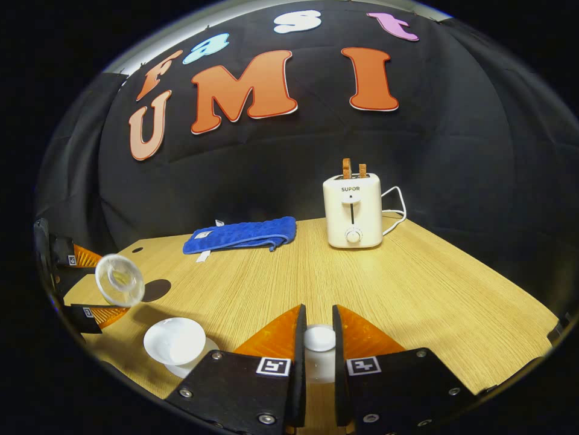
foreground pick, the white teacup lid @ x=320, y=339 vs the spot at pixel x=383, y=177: The white teacup lid @ x=320, y=339.
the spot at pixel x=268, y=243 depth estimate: 511 mm.
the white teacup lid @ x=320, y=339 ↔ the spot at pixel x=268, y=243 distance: 420 mm.
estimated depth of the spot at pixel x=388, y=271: 290 mm.
